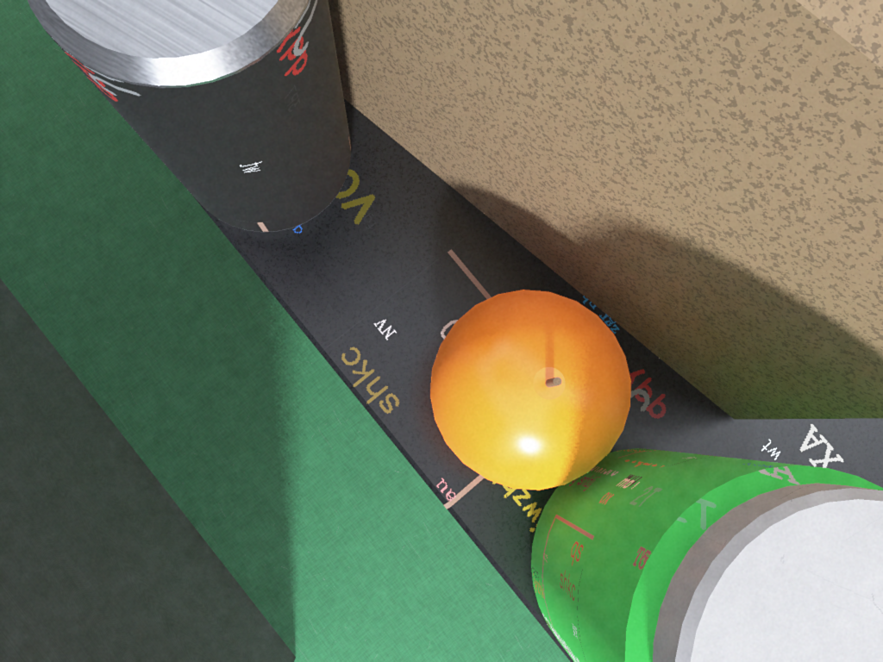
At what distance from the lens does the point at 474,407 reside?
0.667ft

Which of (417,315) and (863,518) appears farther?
(417,315)

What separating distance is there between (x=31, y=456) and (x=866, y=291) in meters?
0.810

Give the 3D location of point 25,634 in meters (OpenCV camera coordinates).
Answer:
(-0.328, 0.240, 0.527)

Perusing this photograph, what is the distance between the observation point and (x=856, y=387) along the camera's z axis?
0.592 feet

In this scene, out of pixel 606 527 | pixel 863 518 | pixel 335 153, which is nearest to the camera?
pixel 863 518

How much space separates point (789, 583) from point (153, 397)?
102.6 centimetres

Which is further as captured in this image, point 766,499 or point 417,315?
point 417,315

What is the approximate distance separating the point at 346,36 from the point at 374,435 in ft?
2.812

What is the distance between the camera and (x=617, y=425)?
0.690 feet

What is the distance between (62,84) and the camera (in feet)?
3.532

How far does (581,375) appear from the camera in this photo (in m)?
0.201

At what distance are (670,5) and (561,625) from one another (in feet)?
0.566

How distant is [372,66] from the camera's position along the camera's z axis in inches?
8.94

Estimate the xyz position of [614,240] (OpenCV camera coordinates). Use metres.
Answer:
(0.054, -0.028, 0.208)

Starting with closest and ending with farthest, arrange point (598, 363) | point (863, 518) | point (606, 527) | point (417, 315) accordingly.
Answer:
point (863, 518) → point (606, 527) → point (598, 363) → point (417, 315)

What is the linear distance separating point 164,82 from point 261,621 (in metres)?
0.971

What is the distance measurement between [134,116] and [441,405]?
11.9cm

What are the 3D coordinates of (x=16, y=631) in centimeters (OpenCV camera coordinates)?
(-33.1, 23.5, 52.2)

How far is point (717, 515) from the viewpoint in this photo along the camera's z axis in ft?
0.485

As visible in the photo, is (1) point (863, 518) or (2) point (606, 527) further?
(2) point (606, 527)

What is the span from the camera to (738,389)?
23.7cm

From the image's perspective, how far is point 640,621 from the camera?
0.145 metres
